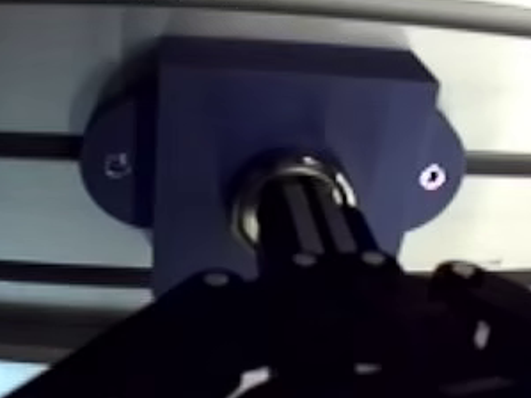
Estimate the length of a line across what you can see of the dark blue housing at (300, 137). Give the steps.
Real size ≈ 10.5 cm
Edge pixels: (81, 180), (441, 111)
Size in pixels = sqrt((441 - 81)^2 + (180 - 111)^2) = 367 px
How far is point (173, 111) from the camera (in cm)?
17.6
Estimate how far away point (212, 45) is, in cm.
18.5
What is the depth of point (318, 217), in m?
0.16
